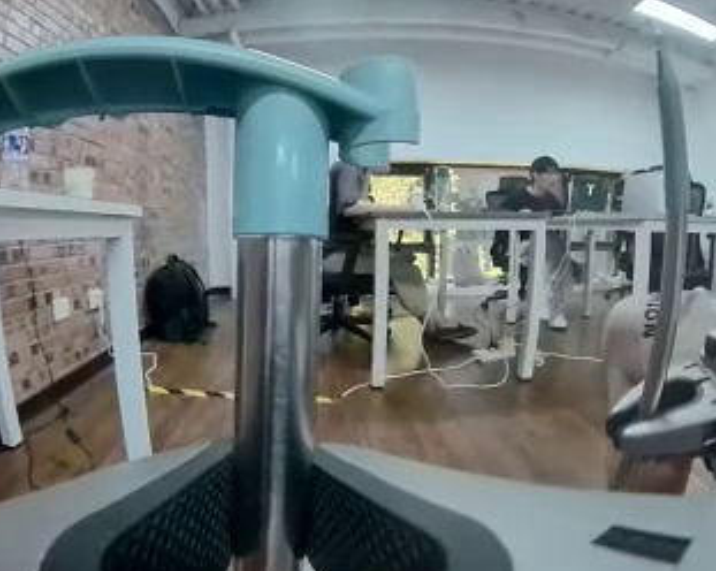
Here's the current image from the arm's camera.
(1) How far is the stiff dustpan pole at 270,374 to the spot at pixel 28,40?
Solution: approx. 1.65 m
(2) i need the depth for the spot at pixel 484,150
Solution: approx. 3.48 m
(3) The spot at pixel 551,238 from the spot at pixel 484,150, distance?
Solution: approx. 1.33 m
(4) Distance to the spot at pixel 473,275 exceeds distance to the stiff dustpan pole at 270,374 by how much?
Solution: approx. 3.48 m
